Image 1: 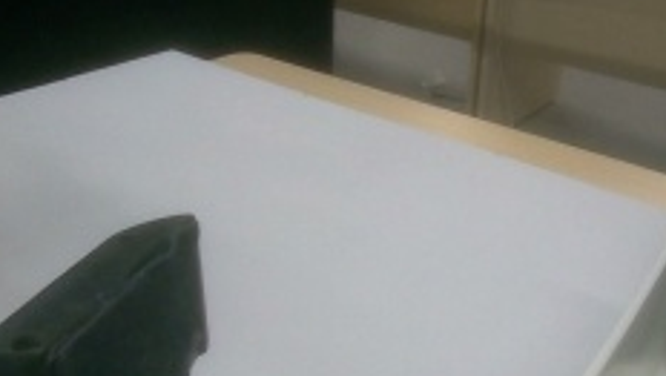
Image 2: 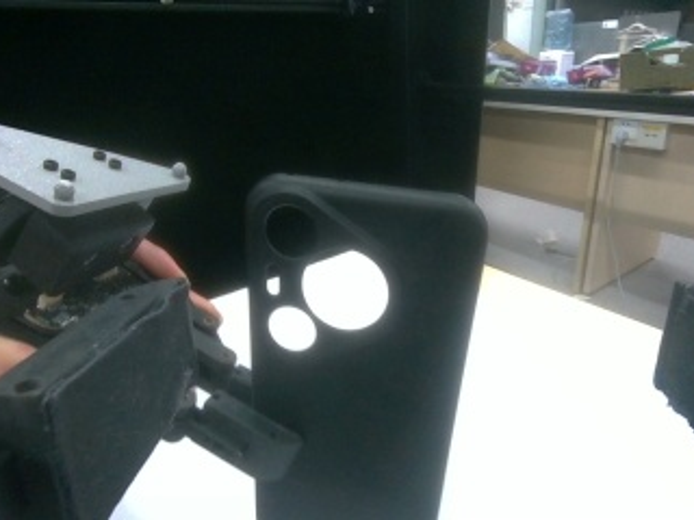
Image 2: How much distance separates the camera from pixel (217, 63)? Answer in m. 1.201 meters
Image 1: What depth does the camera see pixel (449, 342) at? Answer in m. 0.294 meters
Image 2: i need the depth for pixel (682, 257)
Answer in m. 1.785 meters
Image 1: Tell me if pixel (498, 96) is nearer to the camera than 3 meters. Yes
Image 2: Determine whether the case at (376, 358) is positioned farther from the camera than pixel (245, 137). No
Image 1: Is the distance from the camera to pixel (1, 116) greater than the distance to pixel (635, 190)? Yes
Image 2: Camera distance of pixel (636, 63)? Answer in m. 1.446 meters
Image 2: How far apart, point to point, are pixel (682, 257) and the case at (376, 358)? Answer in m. 2.101 meters
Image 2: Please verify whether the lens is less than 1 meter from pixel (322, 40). No
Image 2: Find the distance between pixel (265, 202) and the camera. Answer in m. 0.147 meters
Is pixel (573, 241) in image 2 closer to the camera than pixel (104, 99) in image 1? No
